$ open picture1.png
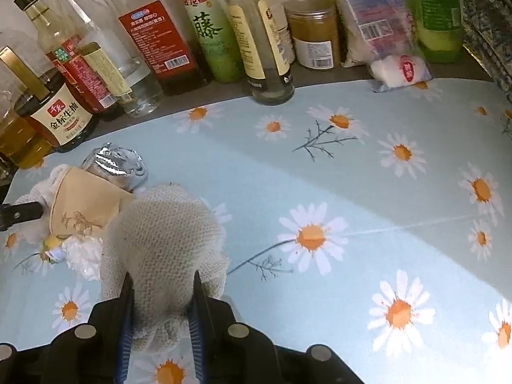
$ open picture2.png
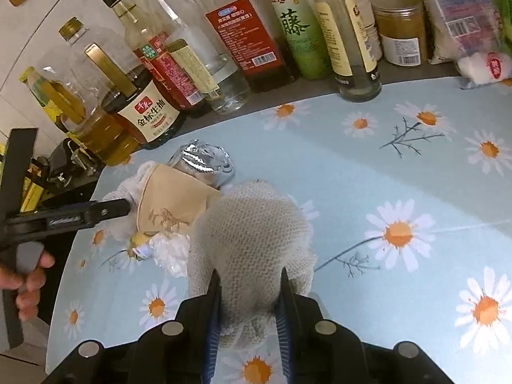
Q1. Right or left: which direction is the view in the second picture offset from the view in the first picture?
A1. left

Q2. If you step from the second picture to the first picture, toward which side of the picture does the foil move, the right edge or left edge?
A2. left edge

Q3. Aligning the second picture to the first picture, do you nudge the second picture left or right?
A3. left

